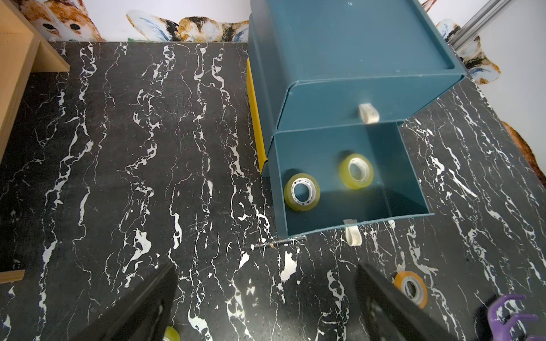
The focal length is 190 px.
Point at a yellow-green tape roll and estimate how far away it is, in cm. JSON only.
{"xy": [304, 179], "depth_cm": 27.6}
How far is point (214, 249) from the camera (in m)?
0.308
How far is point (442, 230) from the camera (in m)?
0.373
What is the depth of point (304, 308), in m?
0.297
